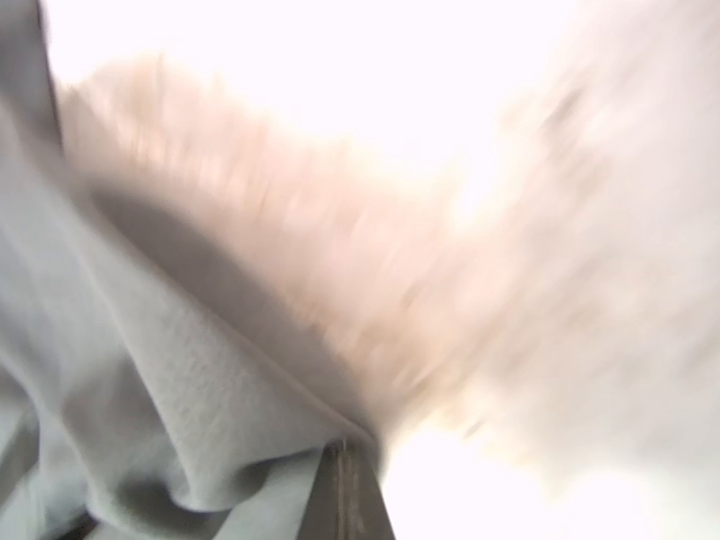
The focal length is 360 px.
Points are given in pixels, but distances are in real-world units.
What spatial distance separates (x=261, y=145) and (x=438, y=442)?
0.13m

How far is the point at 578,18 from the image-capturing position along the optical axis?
0.12 meters

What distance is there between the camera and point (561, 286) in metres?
0.12

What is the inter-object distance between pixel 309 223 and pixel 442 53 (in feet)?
0.26

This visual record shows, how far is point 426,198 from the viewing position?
0.429 feet

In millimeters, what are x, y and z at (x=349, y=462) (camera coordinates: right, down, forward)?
(-3, 41, 84)

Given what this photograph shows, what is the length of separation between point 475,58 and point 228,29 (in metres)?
0.12

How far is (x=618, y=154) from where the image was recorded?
11.1cm

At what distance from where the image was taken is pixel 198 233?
167mm

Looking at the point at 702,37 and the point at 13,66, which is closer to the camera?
the point at 702,37

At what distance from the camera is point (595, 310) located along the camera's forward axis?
112 mm

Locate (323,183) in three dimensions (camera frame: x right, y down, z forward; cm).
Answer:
(-1.6, -3.4, 14.6)

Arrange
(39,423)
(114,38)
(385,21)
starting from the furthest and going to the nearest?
(114,38) > (39,423) > (385,21)

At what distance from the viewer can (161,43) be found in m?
0.18

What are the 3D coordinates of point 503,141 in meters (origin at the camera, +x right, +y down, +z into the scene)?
(0.048, -0.041, 0.122)

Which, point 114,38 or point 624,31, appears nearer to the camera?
point 624,31

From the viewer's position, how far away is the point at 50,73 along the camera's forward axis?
0.21 metres

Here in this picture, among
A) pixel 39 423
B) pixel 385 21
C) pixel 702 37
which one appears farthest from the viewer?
pixel 39 423

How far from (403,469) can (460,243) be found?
7.7cm

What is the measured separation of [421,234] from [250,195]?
3.09 inches

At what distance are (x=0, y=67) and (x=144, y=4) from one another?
11.3 centimetres

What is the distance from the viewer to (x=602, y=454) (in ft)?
0.36
